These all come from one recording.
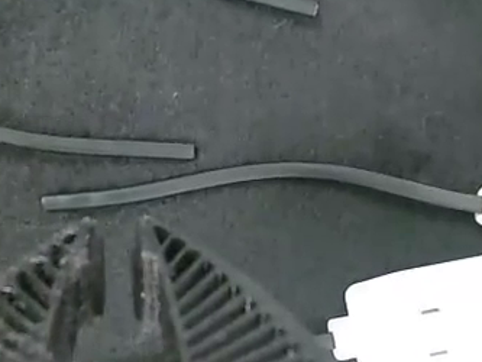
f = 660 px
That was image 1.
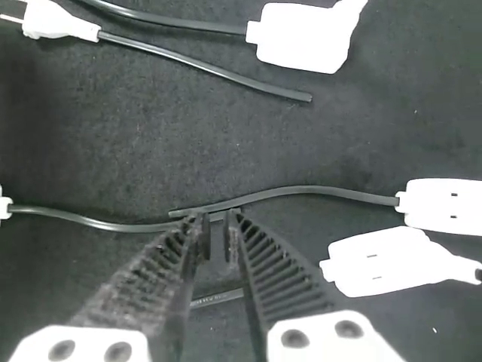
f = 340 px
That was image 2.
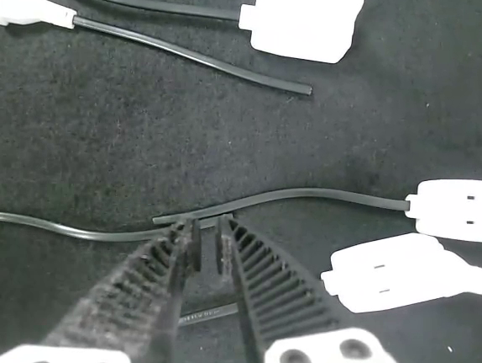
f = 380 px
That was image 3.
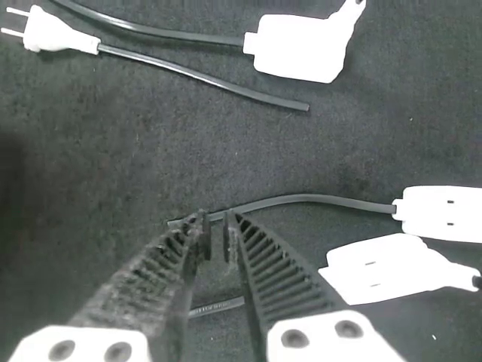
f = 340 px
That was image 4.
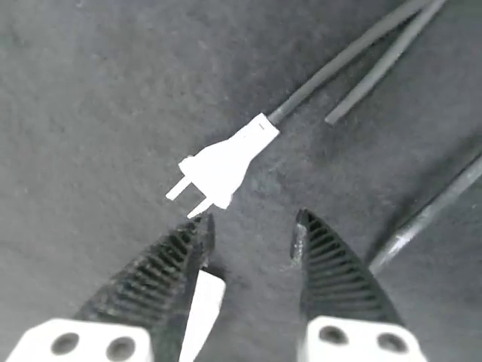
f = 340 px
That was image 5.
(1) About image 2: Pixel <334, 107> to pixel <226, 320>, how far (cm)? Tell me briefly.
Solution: distance from pixel <334, 107> to pixel <226, 320> is roughly 13.7 cm
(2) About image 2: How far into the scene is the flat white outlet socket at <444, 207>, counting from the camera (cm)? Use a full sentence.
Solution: Relative to the camera, the flat white outlet socket at <444, 207> sits at a depth of 18.0 cm.
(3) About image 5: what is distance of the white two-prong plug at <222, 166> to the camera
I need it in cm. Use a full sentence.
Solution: By my estimate, the white two-prong plug at <222, 166> is 14.2 cm from the camera.
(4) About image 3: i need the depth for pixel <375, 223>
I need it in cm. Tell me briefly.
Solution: The camera sees pixel <375, 223> at a depth of 19.8 cm.
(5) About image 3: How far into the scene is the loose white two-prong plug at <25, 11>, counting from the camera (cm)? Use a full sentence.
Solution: By my estimate, the loose white two-prong plug at <25, 11> is 19.2 cm from the camera.
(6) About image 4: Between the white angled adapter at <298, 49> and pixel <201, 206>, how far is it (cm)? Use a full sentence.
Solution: Taking depth into account, pixel <201, 206> and the white angled adapter at <298, 49> are 10.4 cm apart.
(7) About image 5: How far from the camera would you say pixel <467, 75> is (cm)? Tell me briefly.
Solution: Pixel <467, 75> appears at a camera distance of 11.5 cm.
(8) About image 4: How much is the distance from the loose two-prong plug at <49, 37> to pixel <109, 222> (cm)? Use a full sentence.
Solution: Between the loose two-prong plug at <49, 37> and pixel <109, 222>, the distance is 11.3 cm.
